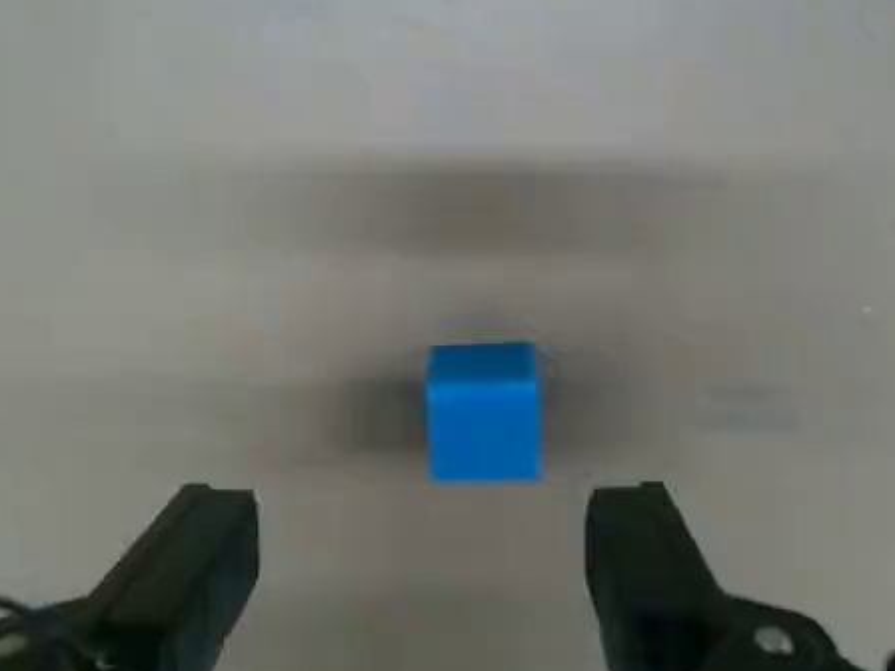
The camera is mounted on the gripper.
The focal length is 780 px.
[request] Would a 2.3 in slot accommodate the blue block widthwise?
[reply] Yes.
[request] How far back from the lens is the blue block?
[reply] Approx. 9 in.
